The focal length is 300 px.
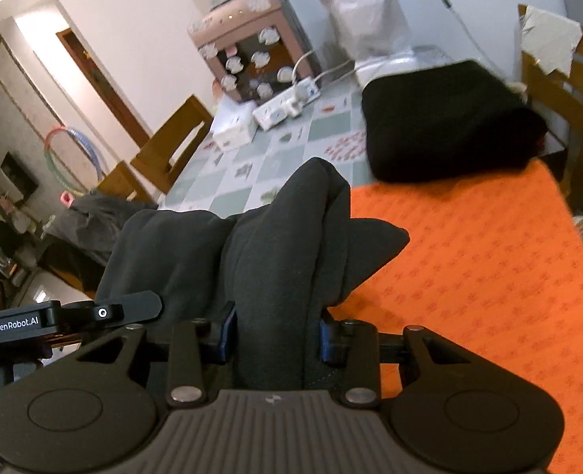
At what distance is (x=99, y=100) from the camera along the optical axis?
219.2 centimetres

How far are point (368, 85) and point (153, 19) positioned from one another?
34.71 inches

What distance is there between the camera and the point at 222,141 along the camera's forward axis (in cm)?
71.3

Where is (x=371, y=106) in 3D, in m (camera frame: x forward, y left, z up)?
(0.429, -0.129, 0.207)

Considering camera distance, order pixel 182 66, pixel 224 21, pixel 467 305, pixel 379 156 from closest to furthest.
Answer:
pixel 467 305 → pixel 379 156 → pixel 224 21 → pixel 182 66

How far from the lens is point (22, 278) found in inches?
135.42

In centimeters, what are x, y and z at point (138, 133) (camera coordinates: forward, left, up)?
(274.2, 161.8, 111.5)

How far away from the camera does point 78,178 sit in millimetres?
2624

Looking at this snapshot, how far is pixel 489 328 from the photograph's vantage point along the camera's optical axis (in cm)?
22.7

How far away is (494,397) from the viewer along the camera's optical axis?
48 mm

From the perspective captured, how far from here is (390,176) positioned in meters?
0.39

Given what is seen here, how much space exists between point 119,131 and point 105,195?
216.9cm

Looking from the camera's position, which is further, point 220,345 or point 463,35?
point 463,35

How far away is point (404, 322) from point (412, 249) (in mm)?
91

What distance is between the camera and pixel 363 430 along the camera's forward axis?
46 millimetres

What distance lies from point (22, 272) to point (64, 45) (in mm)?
3809

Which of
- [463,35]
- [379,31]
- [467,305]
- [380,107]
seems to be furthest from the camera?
[463,35]

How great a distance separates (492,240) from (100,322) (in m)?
0.39

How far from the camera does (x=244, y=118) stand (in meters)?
0.70

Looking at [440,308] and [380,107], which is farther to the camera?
[380,107]

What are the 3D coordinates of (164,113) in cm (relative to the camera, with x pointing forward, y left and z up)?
(111.0, 53.5, 53.0)

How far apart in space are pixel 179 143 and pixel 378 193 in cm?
72.5

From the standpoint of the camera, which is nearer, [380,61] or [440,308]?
[440,308]
